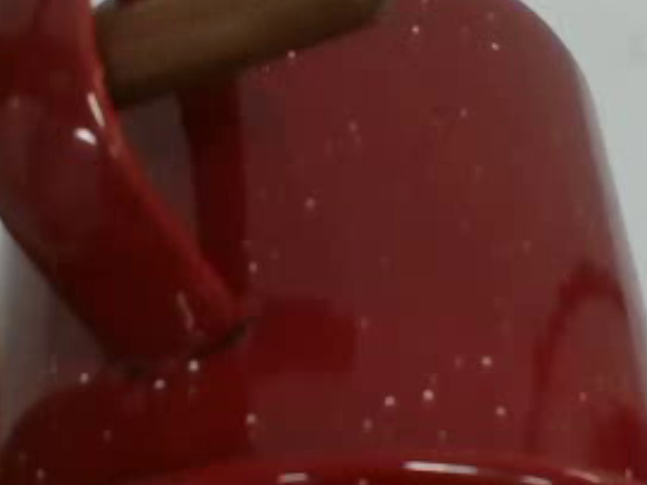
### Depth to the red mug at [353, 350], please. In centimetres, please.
13.3 centimetres from the camera.

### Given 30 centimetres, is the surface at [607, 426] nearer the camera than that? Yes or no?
Yes.

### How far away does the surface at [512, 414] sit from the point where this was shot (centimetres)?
It's roughly 13.2 centimetres from the lens.

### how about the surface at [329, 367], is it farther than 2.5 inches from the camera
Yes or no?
Yes.

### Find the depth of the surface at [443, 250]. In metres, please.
Depth: 0.146 metres.

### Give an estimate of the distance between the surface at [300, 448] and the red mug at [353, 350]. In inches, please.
They're about 0.5 inches apart.

